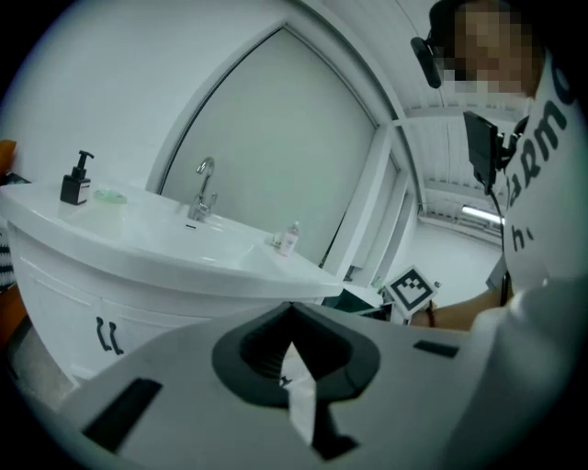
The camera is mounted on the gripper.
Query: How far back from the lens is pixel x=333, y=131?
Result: Somewhere near 110.1cm.
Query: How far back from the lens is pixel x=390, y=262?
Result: Somewhere near 256.4cm.
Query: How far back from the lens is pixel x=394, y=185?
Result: Somewhere near 208.5cm.
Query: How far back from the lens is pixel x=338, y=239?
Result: Somewhere near 152.6cm.
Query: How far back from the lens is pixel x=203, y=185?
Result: Somewhere near 51.3cm.
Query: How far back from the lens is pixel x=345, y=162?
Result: Somewhere near 130.6cm.
